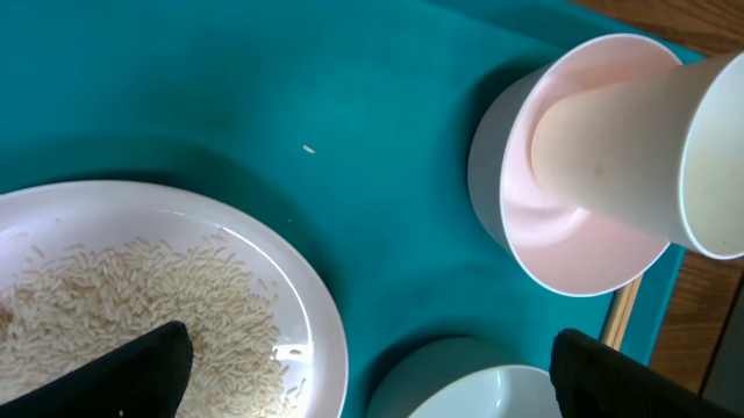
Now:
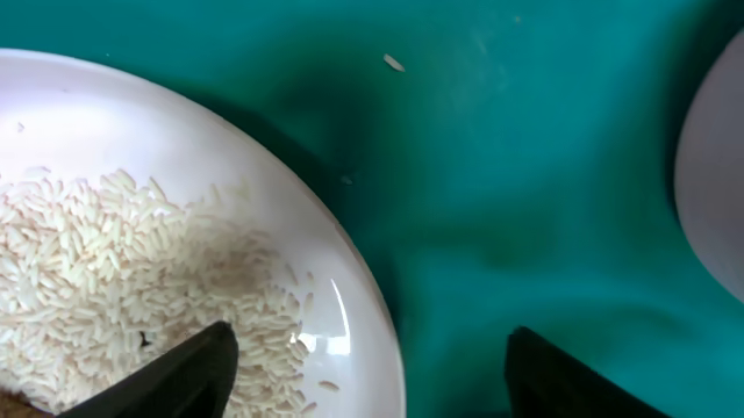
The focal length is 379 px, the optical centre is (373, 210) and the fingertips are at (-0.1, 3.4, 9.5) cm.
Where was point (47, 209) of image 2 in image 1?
[84, 274]
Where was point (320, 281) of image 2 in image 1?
[281, 285]
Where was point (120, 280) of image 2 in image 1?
[148, 311]
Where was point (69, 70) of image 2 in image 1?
[92, 187]
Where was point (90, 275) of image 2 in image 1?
[126, 312]
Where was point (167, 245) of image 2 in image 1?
[178, 282]
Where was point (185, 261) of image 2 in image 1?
[191, 290]
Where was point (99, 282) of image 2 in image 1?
[134, 316]
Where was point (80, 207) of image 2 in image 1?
[110, 268]
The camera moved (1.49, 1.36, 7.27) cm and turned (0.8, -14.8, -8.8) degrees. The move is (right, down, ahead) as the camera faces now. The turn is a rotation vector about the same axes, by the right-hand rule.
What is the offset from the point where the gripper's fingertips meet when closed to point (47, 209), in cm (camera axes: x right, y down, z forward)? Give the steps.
Same point in image 1: (84, 274)
Lens distortion: small
With the camera's turn undone = (84, 274) rotated by (-0.8, 14.8, 8.8) degrees = (210, 238)
Shift in x = 210 - 47 = 163 px
Pixels from centre = 210 - 373 = -163 px
Depth = (focal length × move right - pixels from centre × move ahead) / shift = (379 × 1.49 - (-163) × 7.27) / 163 = (564.71 - (-1185.01)) / 163 = 1749.72 / 163 = 10.7 cm
Right of the camera = (x - centre x) × depth / focal length = (47 - 373) × 10.7 / 379 = -9.2 cm
Down from the camera = (y - centre y) × depth / focal length = (209 - 210) × 10.7 / 379 = 0.0 cm
From the fingertips = (right, down, depth) - fingertips = (-9.2, 0.0, 10.7) - (-0.1, 3.4, 9.5) = (-9.1, -3.4, 1.2) cm
Between the fingers? no
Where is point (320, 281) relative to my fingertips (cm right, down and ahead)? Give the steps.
Same point in image 1: (281, 285)
Lens distortion: small
With the camera's turn undone = (281, 285) rotated by (-0.8, 14.8, 8.8) degrees = (370, 281)
Shift in x = 370 - 320 = 50 px
Pixels from centre = 370 - 373 = -3 px
Depth = (focal length × move right - pixels from centre × move ahead) / shift = (379 × 1.49 - (-3) × 7.27) / 50 = (564.71 - (-21.81)) / 50 = 586.52 / 50 = 11.7 cm
Right of the camera = (x - centre x) × depth / focal length = (320 - 373) × 11.7 / 379 = -1.6 cm
Down from the camera = (y - centre y) × depth / focal length = (281 - 210) × 11.7 / 379 = 2.2 cm
From the fingertips = (right, down, depth) - fingertips = (-1.6, 2.2, 11.7) - (-0.1, 3.4, 9.5) = (-1.5, -1.2, 2.2) cm
Between the fingers? no
